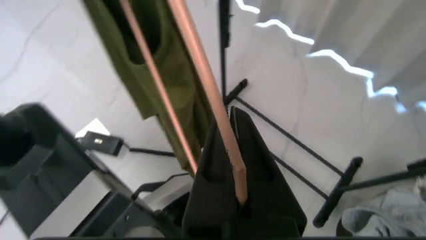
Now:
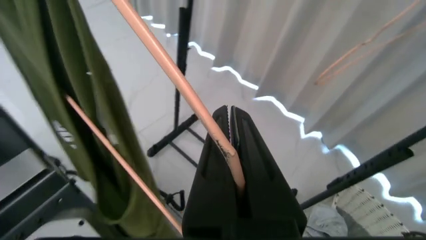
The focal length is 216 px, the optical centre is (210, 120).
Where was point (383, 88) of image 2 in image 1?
out of view
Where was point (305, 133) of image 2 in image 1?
[374, 90]
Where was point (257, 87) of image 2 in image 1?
[312, 41]
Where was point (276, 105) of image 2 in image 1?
[336, 59]
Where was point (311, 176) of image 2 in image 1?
[380, 141]
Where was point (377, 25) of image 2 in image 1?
out of view
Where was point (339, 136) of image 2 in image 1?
[422, 92]
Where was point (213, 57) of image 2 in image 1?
[257, 11]
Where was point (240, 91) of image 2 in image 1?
[291, 48]
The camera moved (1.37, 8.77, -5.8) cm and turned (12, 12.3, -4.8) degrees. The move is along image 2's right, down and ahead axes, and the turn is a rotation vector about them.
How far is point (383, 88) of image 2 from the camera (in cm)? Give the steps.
Same point in image 1: out of view, so can't triangulate
Estimated depth ≈ 103.5 cm
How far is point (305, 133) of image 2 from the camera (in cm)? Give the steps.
Same point in image 1: (374, 90)
Lens distortion: small
Without the rotation = (374, 90) rotated by (-12, -12.3, 4.8) degrees = (310, 147)
Parallax in y = 147 - 133 = 14 px
Pixels from centre = 147 - 120 = 27 px
Depth = (focal length * move down - pixels from centre * move ahead) / parallax = (216 * 8.77 - 27 * (-5.8)) / 14 = (1894.32 - (-156.6)) / 14 = 2050.92 / 14 = 146.5 cm
